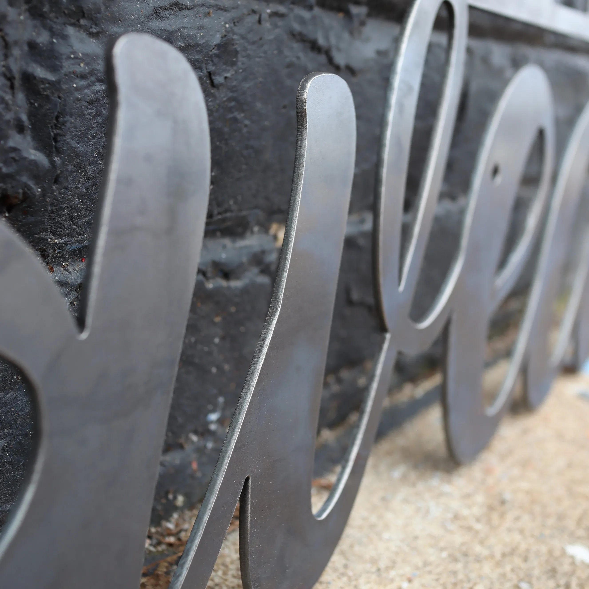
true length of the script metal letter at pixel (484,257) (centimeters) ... 20
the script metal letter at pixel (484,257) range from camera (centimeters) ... 47
